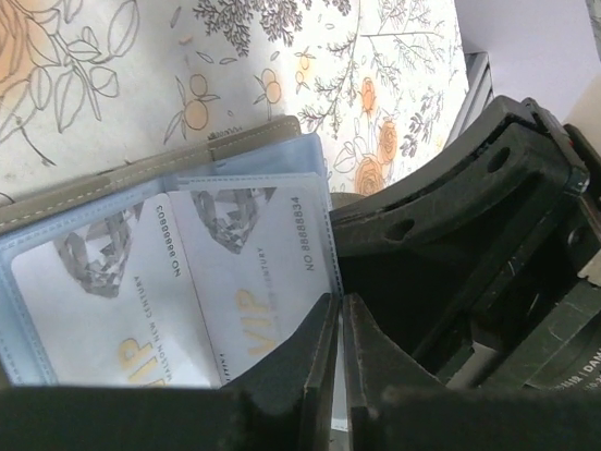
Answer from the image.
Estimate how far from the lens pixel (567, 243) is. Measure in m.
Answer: 0.107 meters
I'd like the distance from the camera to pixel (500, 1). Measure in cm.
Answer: 46.1 centimeters
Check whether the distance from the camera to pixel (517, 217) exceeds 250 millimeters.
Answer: no
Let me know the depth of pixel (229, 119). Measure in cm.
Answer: 19.2 centimeters
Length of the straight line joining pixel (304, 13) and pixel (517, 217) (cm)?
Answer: 16.4 centimeters
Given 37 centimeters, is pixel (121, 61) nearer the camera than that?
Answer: yes
